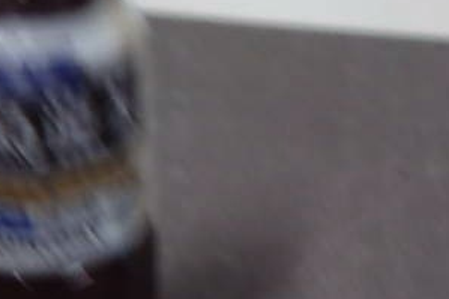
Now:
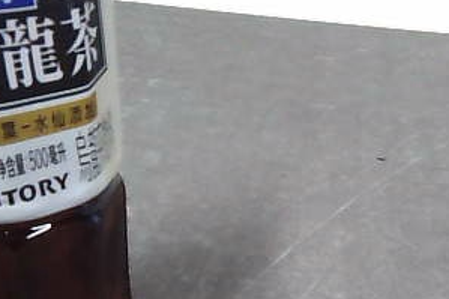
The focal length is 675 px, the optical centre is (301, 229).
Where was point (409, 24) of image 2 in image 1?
[432, 30]
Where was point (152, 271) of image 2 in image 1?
[177, 290]
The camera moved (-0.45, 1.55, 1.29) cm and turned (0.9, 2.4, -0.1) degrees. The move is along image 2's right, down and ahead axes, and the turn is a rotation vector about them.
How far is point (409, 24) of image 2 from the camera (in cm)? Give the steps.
Match in image 1: (432, 30)
Lens distortion: small
Corrected for the turn = (432, 30) rotated by (-0.9, -2.4, 0.1) degrees = (403, 43)
Shift in y = 43 - 24 = 19 px
Pixels from centre = 43 - 229 = -186 px
Depth = (focal length * move down - pixels from centre * move ahead) / shift = (675 * 1.55 - (-186) * 1.29) / 19 = (1046.25 - (-239.94)) / 19 = 1286.19 / 19 = 67.7 cm
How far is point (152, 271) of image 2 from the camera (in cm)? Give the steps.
Match in image 1: (177, 290)
Lens distortion: small
Corrected for the turn = (177, 290) rotated by (-0.9, -2.4, 0.1) degrees = (147, 301)
Shift in y = 301 - 271 = 30 px
Pixels from centre = 301 - 229 = 72 px
Depth = (focal length * move down - pixels from centre * move ahead) / shift = (675 * 1.55 - 72 * 1.29) / 30 = (1046.25 - 92.88) / 30 = 953.37 / 30 = 31.8 cm
